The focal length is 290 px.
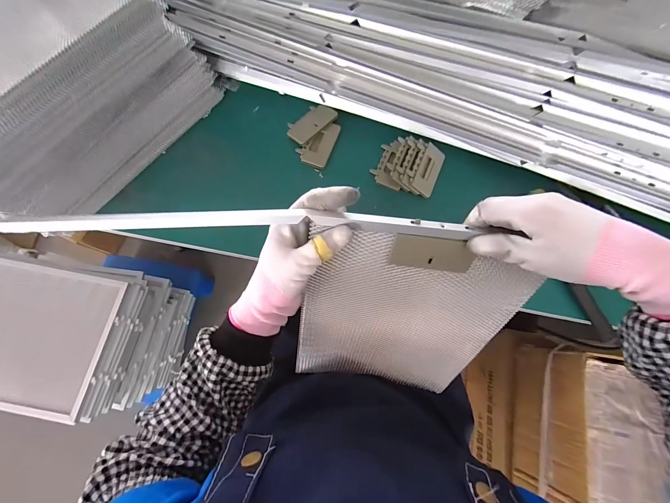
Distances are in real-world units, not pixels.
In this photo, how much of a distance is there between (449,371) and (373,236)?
295 mm

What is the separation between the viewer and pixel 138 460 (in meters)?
0.275

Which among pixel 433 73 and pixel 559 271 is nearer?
pixel 559 271

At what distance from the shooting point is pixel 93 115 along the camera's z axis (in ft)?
1.273

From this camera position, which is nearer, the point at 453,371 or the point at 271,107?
the point at 453,371

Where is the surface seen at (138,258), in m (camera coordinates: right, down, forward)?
(-0.853, 0.029, 1.275)

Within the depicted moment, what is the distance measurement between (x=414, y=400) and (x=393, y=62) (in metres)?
0.547

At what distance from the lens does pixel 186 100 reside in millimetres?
478

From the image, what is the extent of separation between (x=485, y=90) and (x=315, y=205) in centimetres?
39.4

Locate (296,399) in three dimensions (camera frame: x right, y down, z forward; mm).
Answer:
(-56, 217, 432)

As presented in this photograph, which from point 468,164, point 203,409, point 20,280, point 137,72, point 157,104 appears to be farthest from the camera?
point 20,280

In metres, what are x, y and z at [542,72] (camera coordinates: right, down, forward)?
(0.322, -0.278, 0.457)

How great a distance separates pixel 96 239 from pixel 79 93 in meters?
1.127

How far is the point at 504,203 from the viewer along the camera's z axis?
0.257 m

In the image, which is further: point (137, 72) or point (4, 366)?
point (4, 366)

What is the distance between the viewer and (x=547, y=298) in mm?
488

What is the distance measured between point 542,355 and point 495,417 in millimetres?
213

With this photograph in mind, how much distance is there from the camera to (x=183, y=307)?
0.904 metres

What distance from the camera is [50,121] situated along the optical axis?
0.357 meters

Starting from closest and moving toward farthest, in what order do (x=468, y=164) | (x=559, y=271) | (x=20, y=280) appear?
1. (x=559, y=271)
2. (x=468, y=164)
3. (x=20, y=280)

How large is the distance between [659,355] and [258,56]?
22.60 inches

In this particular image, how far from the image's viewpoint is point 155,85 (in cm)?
42.5

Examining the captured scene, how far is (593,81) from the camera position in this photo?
0.451m
